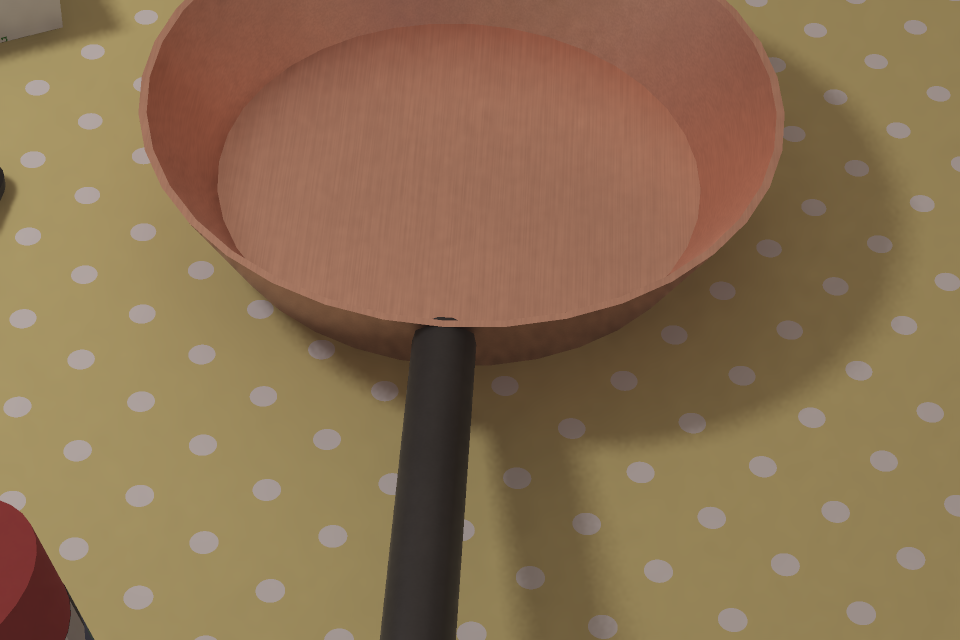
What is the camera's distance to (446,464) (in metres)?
0.721

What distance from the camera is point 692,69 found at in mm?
914

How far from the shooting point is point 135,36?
949 millimetres

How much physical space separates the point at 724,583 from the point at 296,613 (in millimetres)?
141

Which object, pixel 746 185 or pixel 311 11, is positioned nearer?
pixel 746 185

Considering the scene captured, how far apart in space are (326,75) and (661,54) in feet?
0.442

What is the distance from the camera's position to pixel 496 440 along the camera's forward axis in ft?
2.638

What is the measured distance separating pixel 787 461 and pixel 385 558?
14.6 cm

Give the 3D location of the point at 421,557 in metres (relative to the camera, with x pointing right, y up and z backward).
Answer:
(-0.017, -0.070, -0.683)

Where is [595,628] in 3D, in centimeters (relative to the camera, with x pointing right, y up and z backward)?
(3.7, -10.0, -75.0)

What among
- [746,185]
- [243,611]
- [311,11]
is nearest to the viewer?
[243,611]

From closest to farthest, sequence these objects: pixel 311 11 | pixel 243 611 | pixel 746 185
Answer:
pixel 243 611, pixel 746 185, pixel 311 11

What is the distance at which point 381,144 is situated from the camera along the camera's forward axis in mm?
902

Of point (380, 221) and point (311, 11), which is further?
point (311, 11)

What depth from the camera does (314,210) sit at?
0.875m

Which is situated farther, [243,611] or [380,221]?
[380,221]

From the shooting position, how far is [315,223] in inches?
34.26

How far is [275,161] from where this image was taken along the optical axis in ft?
2.931

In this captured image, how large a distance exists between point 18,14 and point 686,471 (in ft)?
1.120

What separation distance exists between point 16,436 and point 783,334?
277 mm

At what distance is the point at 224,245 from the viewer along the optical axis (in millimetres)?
802

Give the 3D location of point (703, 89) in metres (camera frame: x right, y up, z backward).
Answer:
(0.088, 0.090, -0.908)

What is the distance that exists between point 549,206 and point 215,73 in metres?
0.142
